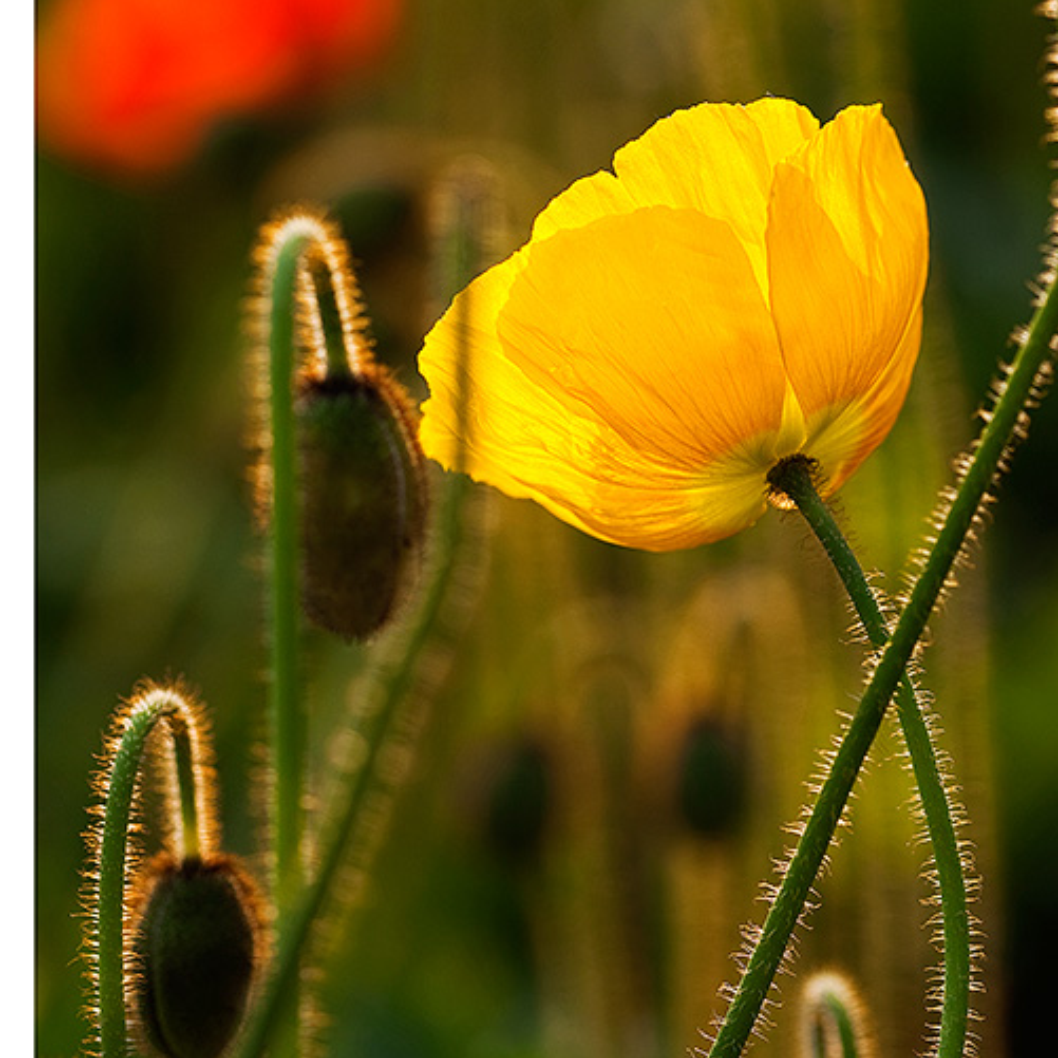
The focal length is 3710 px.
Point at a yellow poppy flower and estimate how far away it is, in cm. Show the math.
Pixel: (693, 326)
Edge pixels: (444, 465), (917, 186)
Size in pixels = √((917 − 444)² + (465 − 186)²) = 549 px
Physical size ≈ 6.6 cm
Depth = focal length × physical size / size in pixels = 3710 × 6.6 / 549 = 44.6 cm
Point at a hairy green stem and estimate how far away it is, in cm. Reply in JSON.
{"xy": [938, 548], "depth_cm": 41.1}
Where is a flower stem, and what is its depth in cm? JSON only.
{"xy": [319, 894], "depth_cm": 44.0}
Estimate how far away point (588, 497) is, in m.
0.453
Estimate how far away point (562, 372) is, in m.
0.444
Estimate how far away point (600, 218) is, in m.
0.438
